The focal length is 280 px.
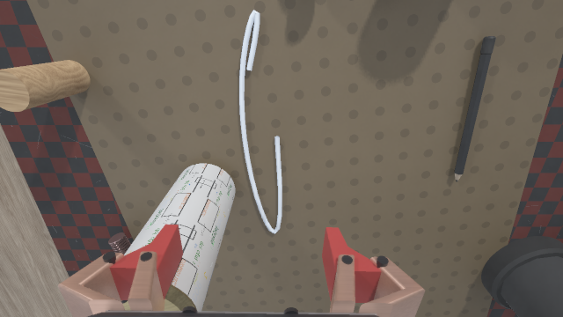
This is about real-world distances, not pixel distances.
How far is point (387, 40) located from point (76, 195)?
310 millimetres

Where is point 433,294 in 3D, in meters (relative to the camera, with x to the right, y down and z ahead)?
(0.177, 0.158, 0.322)

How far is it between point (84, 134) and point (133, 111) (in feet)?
0.169

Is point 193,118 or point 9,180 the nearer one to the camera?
point 193,118

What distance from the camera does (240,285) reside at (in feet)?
1.038

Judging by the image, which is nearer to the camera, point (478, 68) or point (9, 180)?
point (478, 68)

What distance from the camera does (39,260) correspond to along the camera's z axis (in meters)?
1.233

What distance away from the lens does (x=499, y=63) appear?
0.701 feet

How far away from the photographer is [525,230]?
0.282 meters

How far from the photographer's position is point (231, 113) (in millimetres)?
231

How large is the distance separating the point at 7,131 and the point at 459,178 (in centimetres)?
40.6

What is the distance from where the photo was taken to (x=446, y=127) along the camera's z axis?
0.235m

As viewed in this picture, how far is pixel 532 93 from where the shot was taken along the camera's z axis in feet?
0.733

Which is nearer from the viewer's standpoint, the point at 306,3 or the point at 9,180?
the point at 306,3

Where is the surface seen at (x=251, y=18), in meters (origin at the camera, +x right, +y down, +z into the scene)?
(-0.022, -0.100, 0.197)

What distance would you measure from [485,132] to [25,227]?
157.9 cm

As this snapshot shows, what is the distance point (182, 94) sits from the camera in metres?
0.224

